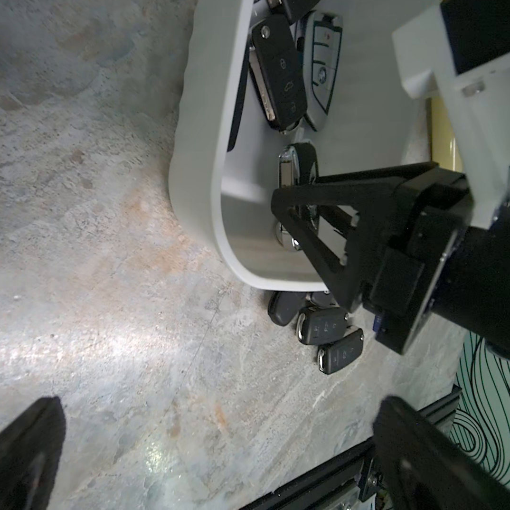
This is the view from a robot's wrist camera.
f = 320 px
Depth-wise, along the approach, the black car key at (337, 354) lies in front of the fingers by 16.9 cm.
Laterally, the black car key at (337, 354) lies away from the gripper tips by 12.1 cm right.
